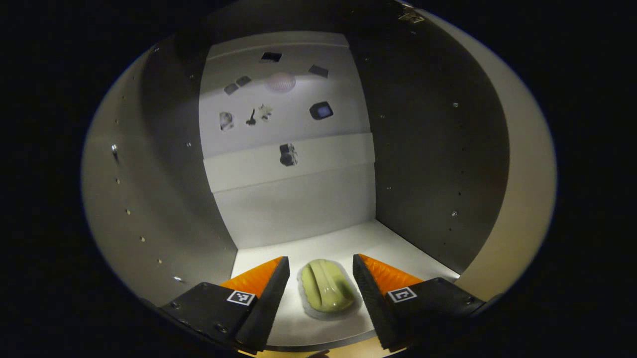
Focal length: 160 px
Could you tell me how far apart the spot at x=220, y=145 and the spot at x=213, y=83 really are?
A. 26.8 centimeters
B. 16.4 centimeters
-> B
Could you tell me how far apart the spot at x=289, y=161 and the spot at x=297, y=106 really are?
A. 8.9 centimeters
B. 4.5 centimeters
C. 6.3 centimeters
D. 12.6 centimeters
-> D
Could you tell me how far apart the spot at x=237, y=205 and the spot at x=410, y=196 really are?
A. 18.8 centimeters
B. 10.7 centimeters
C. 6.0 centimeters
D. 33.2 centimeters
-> D
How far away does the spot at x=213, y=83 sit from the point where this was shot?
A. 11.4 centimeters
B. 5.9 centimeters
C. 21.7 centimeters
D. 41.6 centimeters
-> C
